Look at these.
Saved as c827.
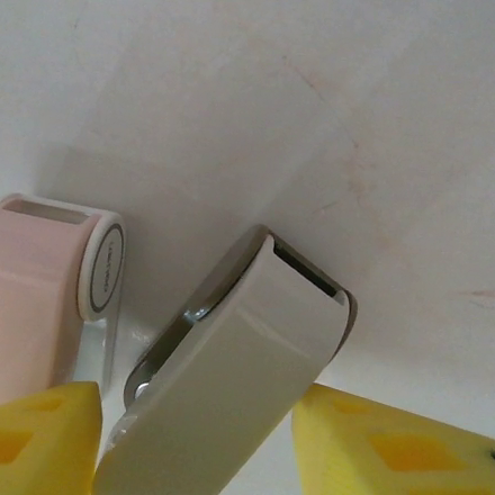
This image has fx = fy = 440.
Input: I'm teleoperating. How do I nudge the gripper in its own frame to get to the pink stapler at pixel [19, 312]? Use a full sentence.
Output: Relative to the gripper's fingertips, the pink stapler at pixel [19, 312] is positioned 35 millimeters left, 21 millimeters up and 2 millimeters forward.
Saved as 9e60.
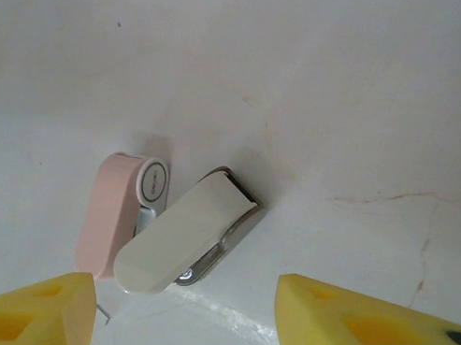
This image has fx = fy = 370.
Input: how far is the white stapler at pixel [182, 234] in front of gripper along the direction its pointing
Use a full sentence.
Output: Counting only the direction the gripper points, the white stapler at pixel [182, 234] is ahead of the jaw tips by 52 millimeters.
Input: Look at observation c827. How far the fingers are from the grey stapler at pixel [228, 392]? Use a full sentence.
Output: The grey stapler at pixel [228, 392] lies roughly 15 millimeters from the fingertips.
